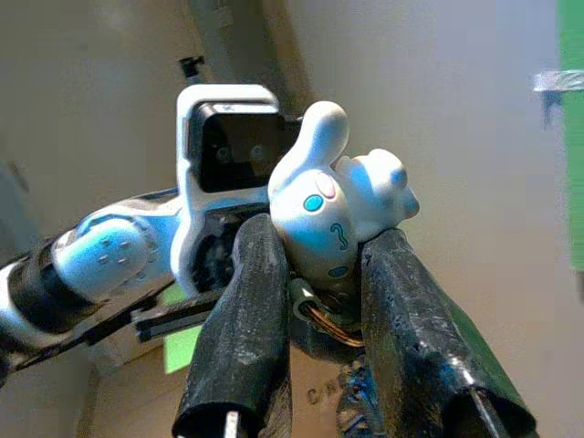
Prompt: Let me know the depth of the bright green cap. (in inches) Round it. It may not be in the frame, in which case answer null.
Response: null

Prompt: Tell me if the spot at (x=581, y=272) is beyond 10 in from the camera.
Response: Yes

Prompt: is the figurine closer than 1.7 in to the camera
It may not be in the frame, in which case answer null.
Response: No

